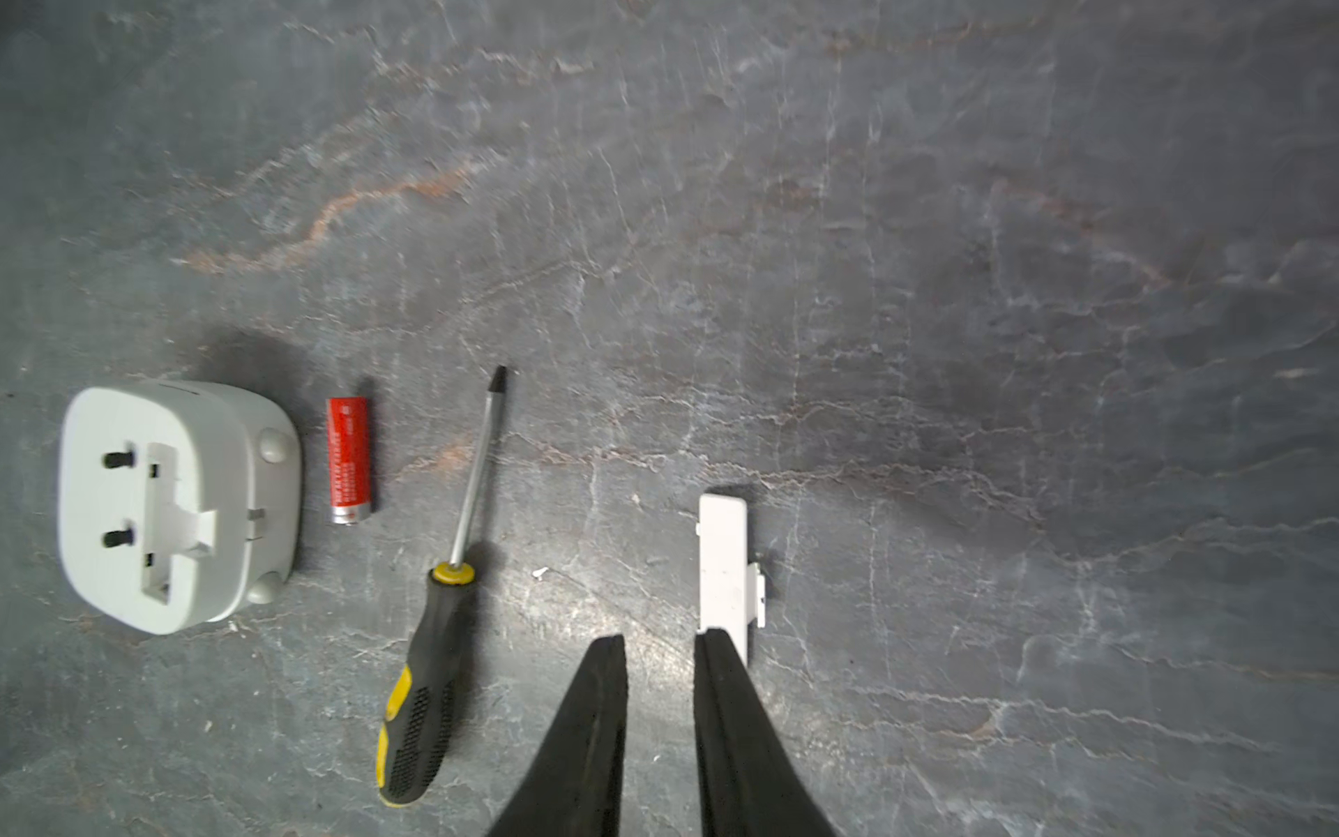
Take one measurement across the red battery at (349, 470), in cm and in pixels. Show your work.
True size ≈ 4.7 cm
Edges: (346, 398), (352, 523)
Size in pixels = √((352 − 346)² + (523 − 398)²) = 125 px
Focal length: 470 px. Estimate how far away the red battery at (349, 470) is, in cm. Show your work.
Distance from the camera = focal length × true size / size in pixels = 470 × 4.7 / 125 = 17.7 cm
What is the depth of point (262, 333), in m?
0.216
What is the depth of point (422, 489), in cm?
19.1
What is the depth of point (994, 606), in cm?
13.3
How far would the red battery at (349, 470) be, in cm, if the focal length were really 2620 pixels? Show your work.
Distance from the camera = focal length × true size / size in pixels = 2620 × 4.7 / 125 = 98.5 cm
